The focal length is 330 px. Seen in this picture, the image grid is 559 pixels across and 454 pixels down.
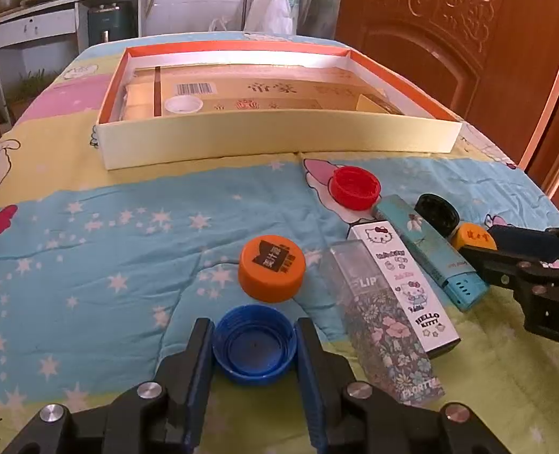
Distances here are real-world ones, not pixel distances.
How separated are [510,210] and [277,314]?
0.762 ft

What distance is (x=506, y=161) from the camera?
1.019 feet

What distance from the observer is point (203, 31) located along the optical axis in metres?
1.77

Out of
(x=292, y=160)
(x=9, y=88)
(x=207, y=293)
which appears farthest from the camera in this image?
(x=9, y=88)

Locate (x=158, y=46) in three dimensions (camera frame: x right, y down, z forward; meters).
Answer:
(-0.140, -0.218, 0.331)

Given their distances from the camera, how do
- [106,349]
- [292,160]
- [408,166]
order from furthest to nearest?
[408,166] > [292,160] > [106,349]

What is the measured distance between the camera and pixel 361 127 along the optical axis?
0.23 m

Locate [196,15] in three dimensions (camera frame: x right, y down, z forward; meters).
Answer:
(-0.489, -1.334, 1.697)

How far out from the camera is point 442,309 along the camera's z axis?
134 millimetres

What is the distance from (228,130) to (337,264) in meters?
0.12

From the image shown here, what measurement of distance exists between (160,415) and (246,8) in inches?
86.50

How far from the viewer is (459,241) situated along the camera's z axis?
17.6 cm

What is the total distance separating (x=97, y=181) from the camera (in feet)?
0.60

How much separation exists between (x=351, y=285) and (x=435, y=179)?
0.16m

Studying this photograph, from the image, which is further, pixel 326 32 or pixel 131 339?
pixel 326 32

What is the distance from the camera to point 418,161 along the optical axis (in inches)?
9.99

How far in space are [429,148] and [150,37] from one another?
0.56 m

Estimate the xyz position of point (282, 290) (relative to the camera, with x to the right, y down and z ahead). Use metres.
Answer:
(0.001, 0.026, 0.136)

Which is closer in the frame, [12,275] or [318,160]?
[12,275]

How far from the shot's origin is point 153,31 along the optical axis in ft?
5.43

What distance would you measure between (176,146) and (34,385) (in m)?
0.16

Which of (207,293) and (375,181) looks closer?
(207,293)

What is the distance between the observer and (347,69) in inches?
16.36
